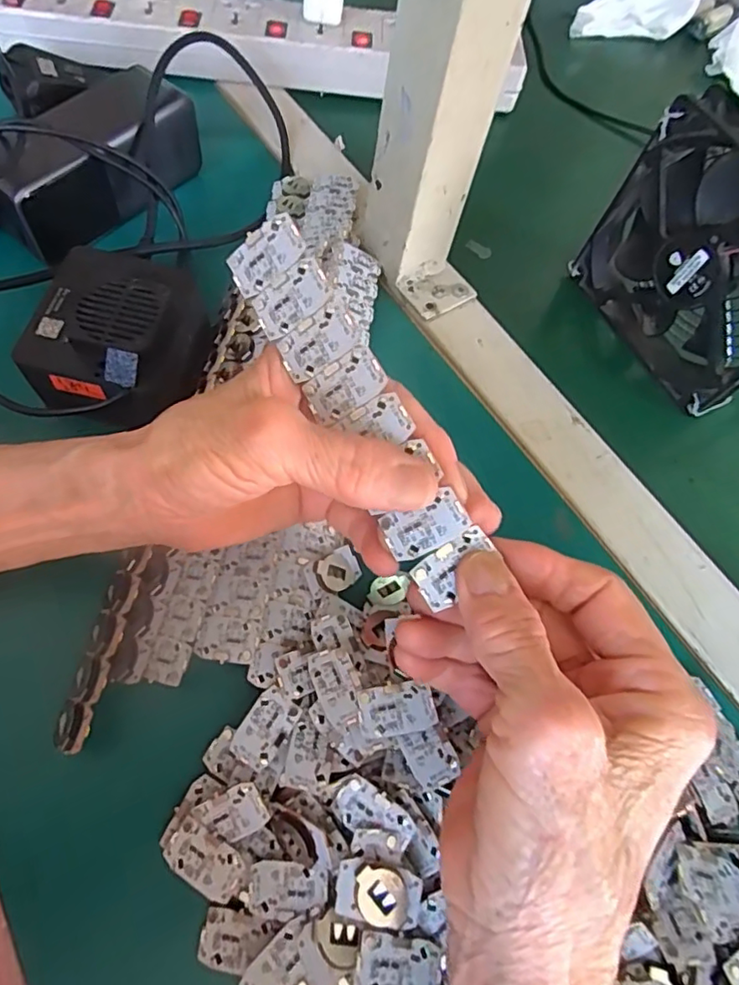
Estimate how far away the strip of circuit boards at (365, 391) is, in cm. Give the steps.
Edges: (244, 241), (456, 601)
Actual span ≈ 14.3 cm
Span in the image = sqrt((456 - 244)^2 + (601 - 241)^2) = 418 px
Focal length ≈ 570 px
Distance from the camera = focal length * actual span / span in the image = 570 * 14.3 / 418 = 19.5 cm
